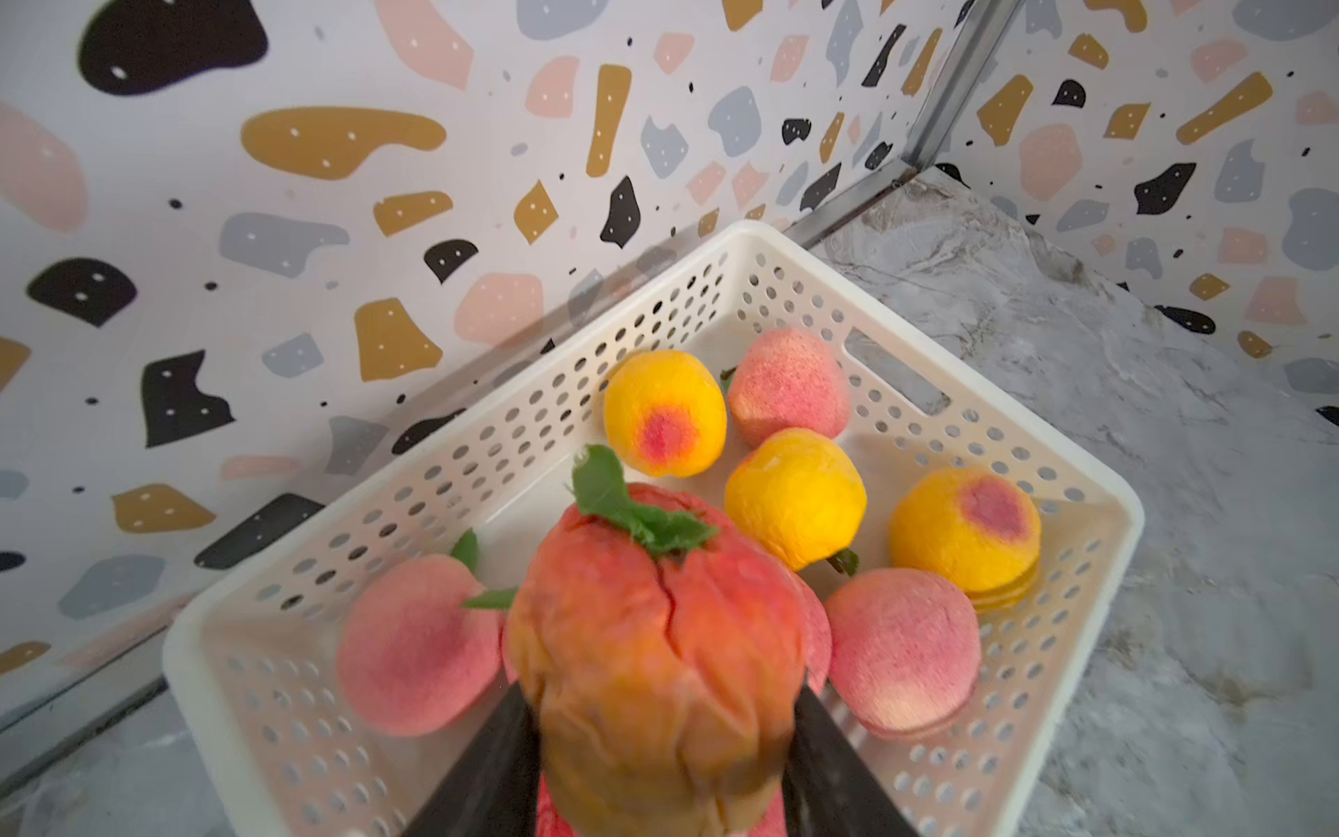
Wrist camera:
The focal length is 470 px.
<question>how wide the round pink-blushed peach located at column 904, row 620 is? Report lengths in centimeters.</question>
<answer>It measures about 6.1 centimeters.</answer>
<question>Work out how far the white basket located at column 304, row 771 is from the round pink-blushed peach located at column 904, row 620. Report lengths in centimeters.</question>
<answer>approx 24.1 centimeters</answer>
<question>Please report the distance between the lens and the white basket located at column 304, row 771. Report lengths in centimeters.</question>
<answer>Estimated at 17.3 centimeters.</answer>
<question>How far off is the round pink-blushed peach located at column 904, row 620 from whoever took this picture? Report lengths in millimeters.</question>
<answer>It's roughly 202 millimeters from the lens.</answer>
